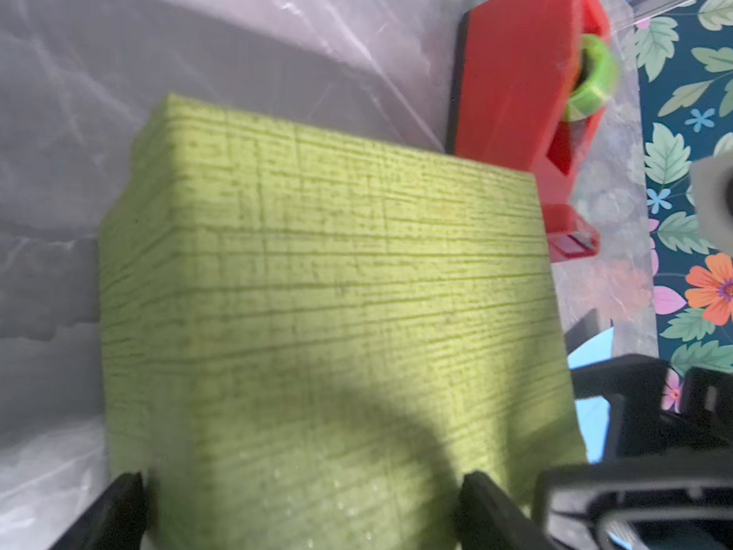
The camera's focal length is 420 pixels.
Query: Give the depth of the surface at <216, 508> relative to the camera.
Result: 63 mm.
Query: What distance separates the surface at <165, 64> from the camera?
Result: 135 mm.
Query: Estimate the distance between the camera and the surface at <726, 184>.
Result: 159 mm.
